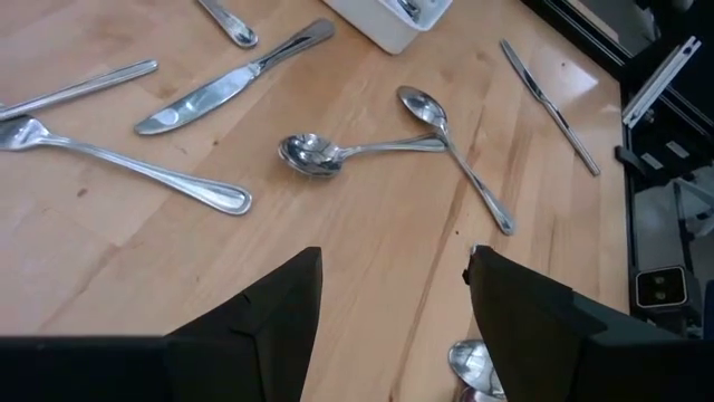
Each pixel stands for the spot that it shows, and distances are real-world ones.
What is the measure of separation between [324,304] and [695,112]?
0.77 m

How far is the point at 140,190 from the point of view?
221 millimetres

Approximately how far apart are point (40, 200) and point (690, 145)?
34.77 inches

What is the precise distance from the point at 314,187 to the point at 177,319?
0.415 feet

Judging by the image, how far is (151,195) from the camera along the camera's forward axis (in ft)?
0.73

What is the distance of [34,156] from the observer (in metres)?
0.20

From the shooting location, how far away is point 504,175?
377mm

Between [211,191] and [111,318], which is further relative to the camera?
[211,191]

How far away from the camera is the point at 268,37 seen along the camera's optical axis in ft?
1.05

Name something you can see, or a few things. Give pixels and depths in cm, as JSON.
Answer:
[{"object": "knife", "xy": [233, 83], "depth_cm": 28.1}, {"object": "crossed spoons", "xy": [413, 145], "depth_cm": 33.5}]

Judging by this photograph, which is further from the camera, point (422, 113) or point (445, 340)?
point (422, 113)

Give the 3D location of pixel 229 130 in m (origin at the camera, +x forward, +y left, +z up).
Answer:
(0.265, 0.096, 0.055)

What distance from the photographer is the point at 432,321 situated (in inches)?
10.57

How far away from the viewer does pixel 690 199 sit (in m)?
2.21

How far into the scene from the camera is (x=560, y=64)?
54.3 cm

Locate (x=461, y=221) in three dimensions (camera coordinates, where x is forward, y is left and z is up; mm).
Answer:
(325, -91, -15)

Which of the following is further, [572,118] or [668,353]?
[572,118]

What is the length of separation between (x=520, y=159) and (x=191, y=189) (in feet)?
1.10
